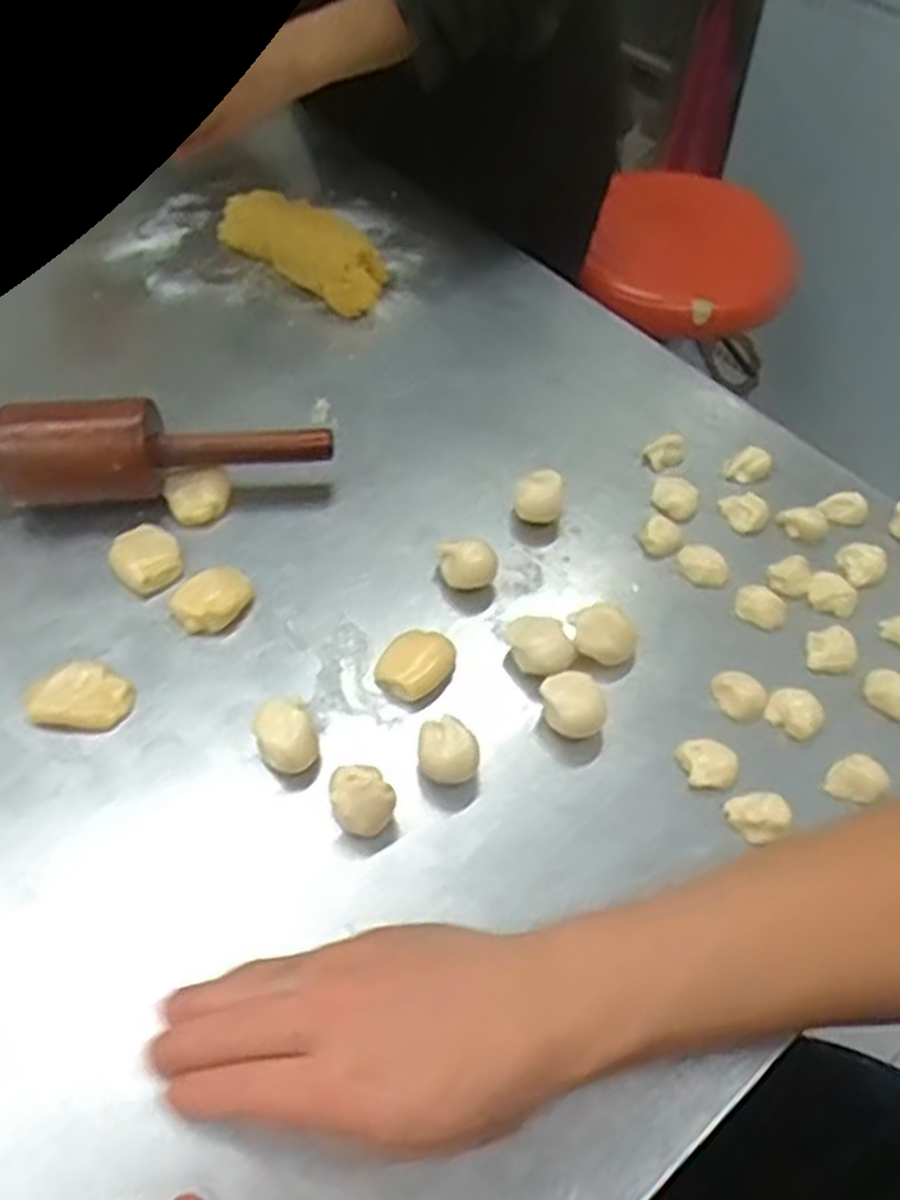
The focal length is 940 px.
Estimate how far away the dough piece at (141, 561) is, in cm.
56.2
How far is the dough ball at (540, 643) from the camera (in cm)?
53.1
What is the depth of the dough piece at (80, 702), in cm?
50.5
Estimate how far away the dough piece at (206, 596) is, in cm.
54.6
